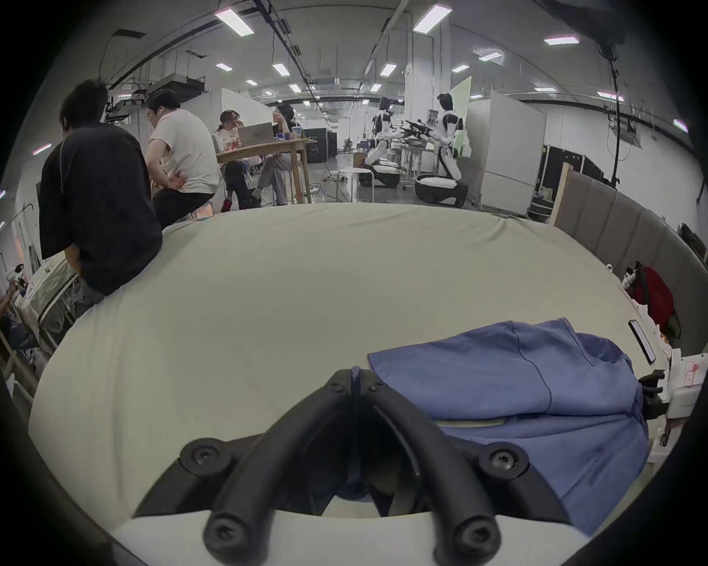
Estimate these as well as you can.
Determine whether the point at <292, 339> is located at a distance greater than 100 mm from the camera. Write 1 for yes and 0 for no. 1
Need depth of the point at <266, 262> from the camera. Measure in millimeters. 401
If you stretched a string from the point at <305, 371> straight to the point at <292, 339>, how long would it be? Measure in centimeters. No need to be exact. 5
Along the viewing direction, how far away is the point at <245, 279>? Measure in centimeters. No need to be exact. 35
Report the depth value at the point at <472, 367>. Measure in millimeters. 206
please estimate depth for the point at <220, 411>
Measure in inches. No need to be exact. 7
